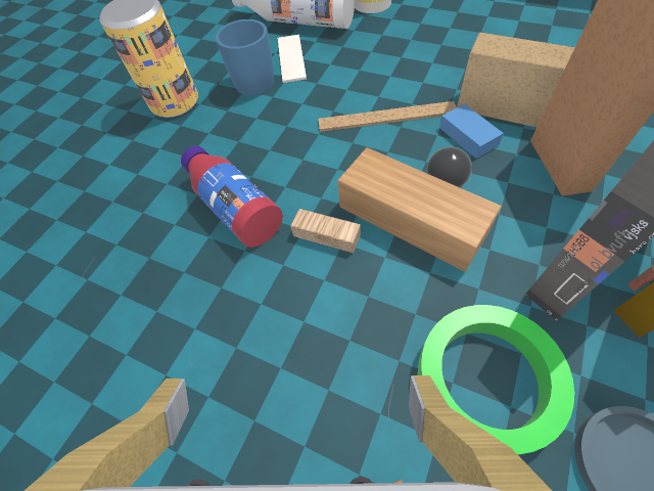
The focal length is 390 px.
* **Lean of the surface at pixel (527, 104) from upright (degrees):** 0
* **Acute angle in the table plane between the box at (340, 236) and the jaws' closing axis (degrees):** 22
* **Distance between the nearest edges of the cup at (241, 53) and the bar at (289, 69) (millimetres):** 11
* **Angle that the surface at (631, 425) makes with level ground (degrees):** 0
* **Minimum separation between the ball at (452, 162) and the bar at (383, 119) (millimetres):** 82
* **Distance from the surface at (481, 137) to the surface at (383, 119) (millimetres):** 115
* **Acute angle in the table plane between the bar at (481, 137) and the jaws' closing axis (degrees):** 59
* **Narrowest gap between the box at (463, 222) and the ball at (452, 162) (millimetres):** 13
